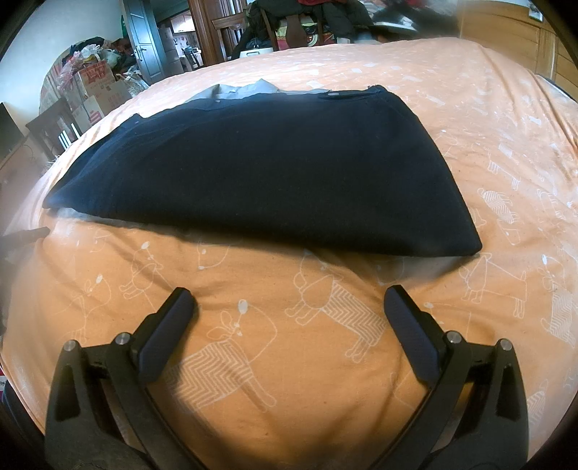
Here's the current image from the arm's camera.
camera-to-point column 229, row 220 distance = 5 in
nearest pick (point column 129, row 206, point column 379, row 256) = point column 379, row 256
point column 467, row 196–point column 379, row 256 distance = 4 in
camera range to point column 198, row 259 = 5 in
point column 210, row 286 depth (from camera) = 4 in
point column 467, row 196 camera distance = 5 in
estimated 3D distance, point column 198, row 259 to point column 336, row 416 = 4 in
